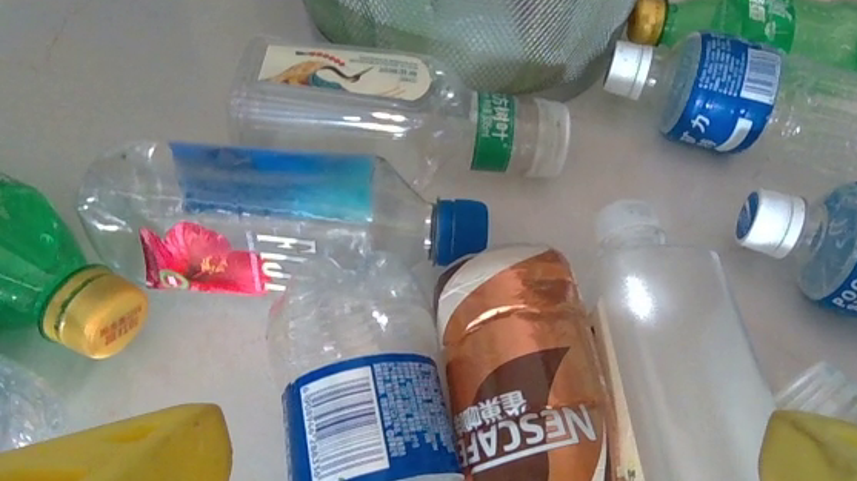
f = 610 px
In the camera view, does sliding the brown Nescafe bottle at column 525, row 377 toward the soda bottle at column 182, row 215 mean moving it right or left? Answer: Left
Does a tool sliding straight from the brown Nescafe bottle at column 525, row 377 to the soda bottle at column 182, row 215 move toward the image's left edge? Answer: Yes
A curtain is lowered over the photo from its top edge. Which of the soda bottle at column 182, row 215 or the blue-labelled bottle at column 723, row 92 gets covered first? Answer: The blue-labelled bottle
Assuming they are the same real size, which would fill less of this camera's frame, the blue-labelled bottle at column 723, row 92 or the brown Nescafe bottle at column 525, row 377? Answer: The blue-labelled bottle
